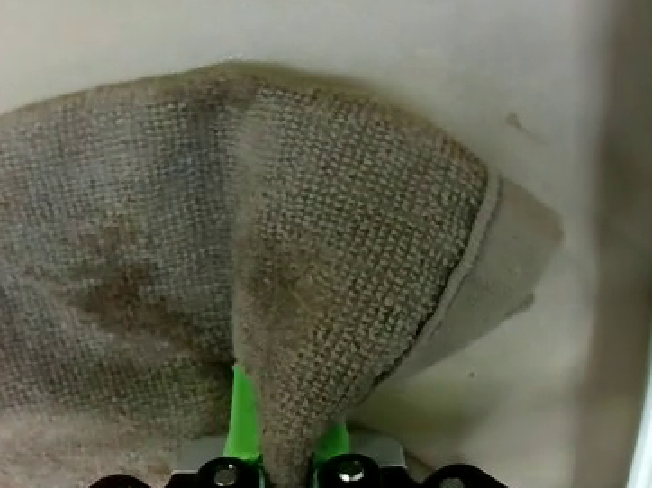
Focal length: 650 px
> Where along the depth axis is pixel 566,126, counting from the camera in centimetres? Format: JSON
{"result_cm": 14.0}
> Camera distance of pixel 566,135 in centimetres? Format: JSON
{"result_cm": 14.1}
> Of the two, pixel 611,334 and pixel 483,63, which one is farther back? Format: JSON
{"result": "pixel 611,334"}
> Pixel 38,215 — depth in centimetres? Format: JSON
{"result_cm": 13.1}
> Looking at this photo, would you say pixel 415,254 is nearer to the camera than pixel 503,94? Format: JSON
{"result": true}
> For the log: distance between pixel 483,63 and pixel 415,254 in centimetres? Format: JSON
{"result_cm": 4.8}
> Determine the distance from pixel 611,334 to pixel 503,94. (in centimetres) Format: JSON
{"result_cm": 6.9}
